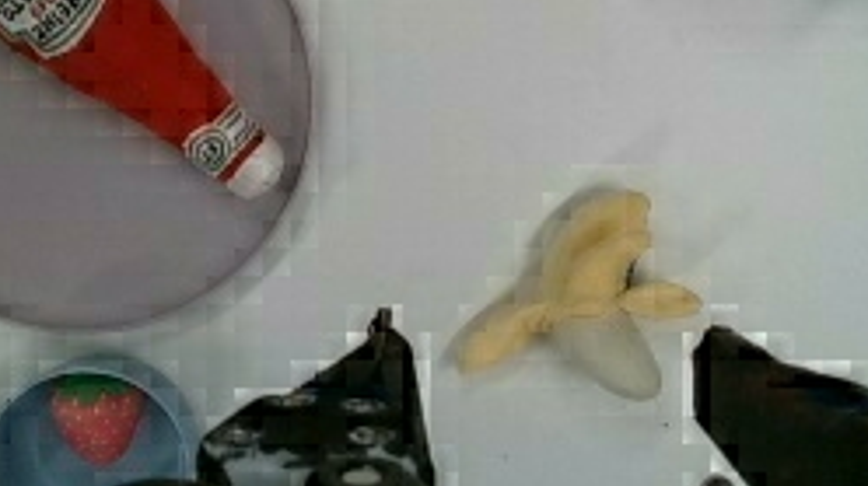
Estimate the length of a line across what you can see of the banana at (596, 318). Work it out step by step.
True size ~ 8.4 cm
Opposite edges: (543, 273), (659, 373)
Apparent size = sqrt((659 - 543)**2 + (373 - 273)**2) = 153 px
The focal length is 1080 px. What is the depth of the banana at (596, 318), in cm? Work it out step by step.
Distance from the camera = focal length * true size / apparent size = 1080 * 8.4 / 153 = 59.3 cm
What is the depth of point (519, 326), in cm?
59.1
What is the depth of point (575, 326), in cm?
58.9
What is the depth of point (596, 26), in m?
0.60
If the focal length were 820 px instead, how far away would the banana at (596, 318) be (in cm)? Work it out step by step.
Distance from the camera = focal length * true size / apparent size = 820 * 8.4 / 153 = 45.0 cm
